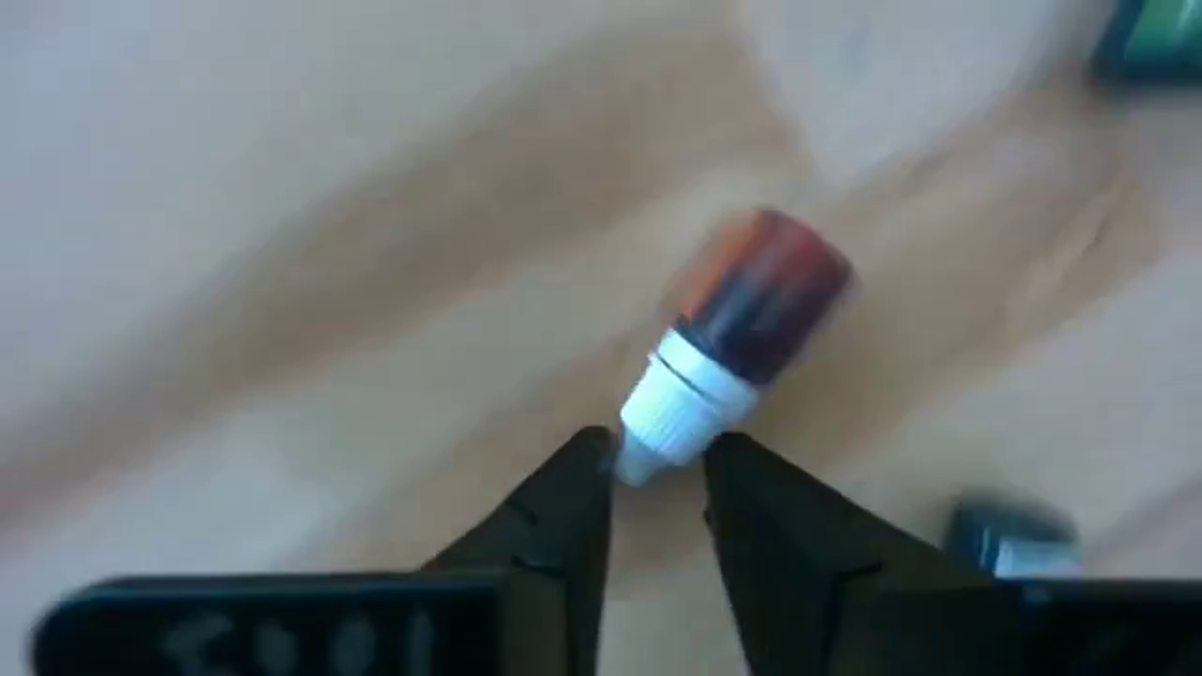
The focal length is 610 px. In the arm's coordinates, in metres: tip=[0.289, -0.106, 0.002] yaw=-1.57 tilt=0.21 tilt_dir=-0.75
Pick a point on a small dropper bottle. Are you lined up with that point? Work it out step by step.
Small dropper bottle: at (740, 322)
Going straight down, the gripper lands at: (662, 450)
Gap right in the picture: about 0.008 m
Gap up in the picture: about 0.026 m
Picture right, in the arm's axes = (cos(yaw), sin(yaw)) = (cos(-1.57), sin(-1.57)) = (0.001, -1.000)
Picture up, in the arm's axes = (-sin(yaw), cos(yaw)) = (1.000, 0.001)
Move = gap right * picture right + gap up * picture up = 0.008 * (0.001, -1.000) + 0.026 * (1.000, 0.001) = (0.026, -0.008) m
New position = tip + move = (0.289, -0.106) + (0.026, -0.008) = (0.315, -0.114) m
Distance to move = sqrt(0.026^2 + (-0.008)^2) = 0.027 m
Lined up (within 0.02 m)? 0.027 >= 0.02, so no
